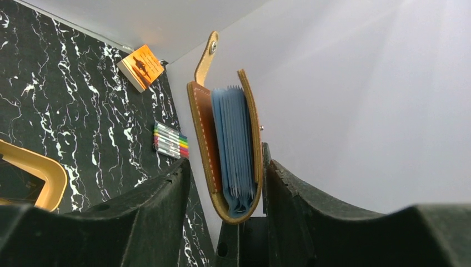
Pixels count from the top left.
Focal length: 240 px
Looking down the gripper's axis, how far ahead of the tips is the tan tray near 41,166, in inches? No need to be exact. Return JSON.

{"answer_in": 6}

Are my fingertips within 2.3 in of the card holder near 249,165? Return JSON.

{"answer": true}

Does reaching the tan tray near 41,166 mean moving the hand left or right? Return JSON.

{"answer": "left"}

